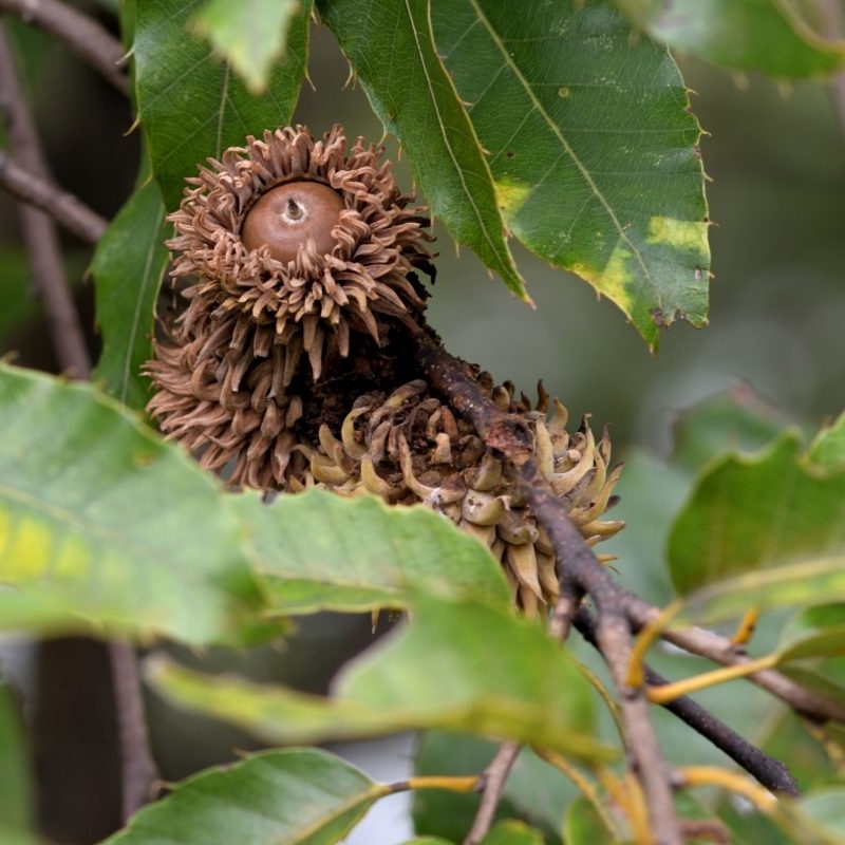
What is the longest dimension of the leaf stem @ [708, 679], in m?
0.016 meters.
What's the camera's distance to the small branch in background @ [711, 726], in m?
0.267 meters.
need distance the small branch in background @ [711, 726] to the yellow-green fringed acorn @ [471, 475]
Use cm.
5.0 centimeters.
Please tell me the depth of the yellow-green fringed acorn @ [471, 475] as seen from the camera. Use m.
0.275 meters.
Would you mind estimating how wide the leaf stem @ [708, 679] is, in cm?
0.2 centimeters.
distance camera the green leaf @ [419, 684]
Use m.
0.199 meters.
